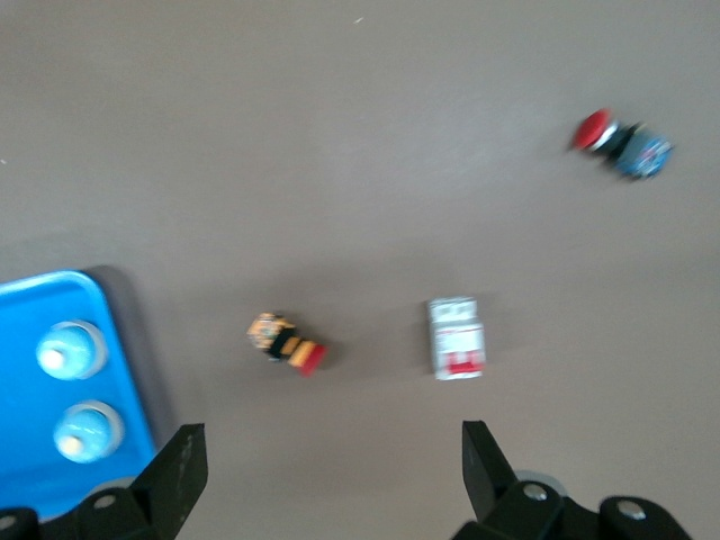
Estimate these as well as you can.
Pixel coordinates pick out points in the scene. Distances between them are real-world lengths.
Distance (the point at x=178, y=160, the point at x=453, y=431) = 42 cm
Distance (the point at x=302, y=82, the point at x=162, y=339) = 31 cm
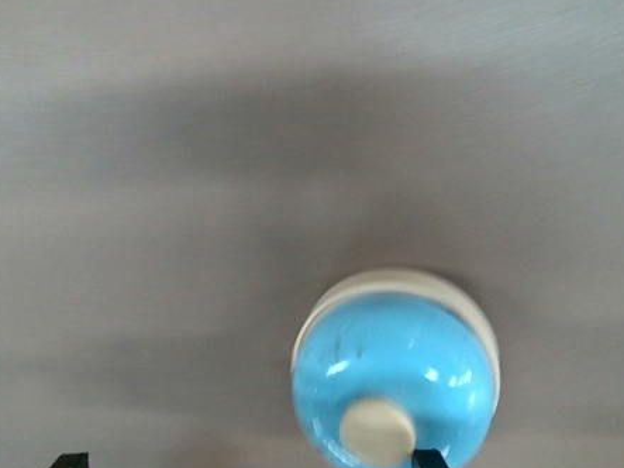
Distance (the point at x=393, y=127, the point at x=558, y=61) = 5 cm
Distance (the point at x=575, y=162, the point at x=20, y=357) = 21 cm
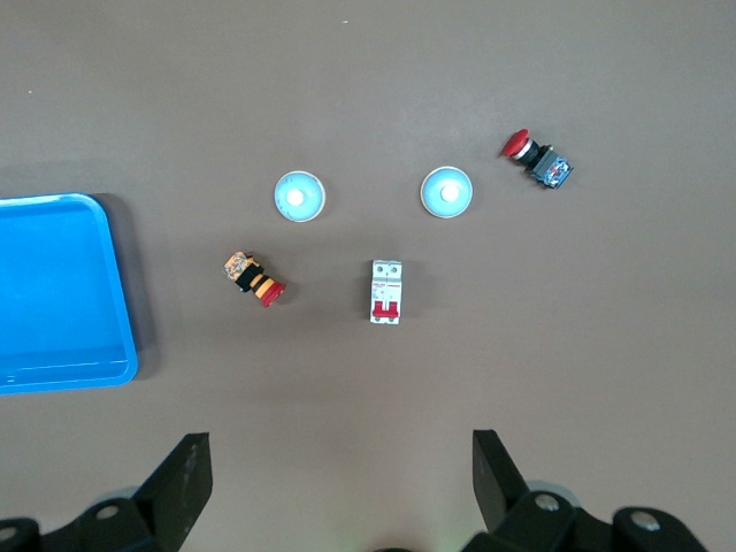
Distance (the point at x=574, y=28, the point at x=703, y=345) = 45 cm
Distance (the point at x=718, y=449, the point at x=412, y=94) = 66 cm
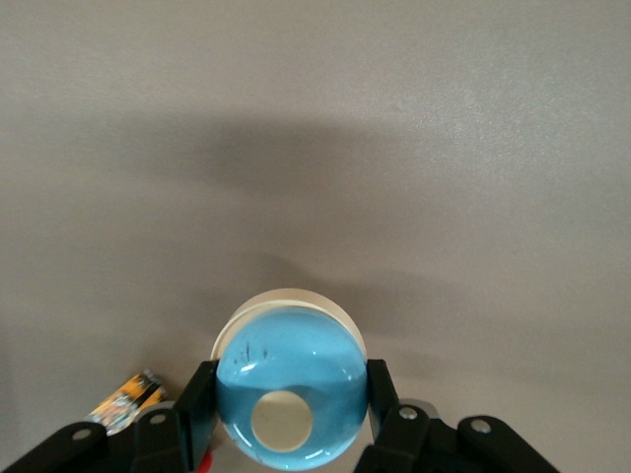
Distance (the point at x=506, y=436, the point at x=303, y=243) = 14 cm
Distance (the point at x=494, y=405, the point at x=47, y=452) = 22 cm
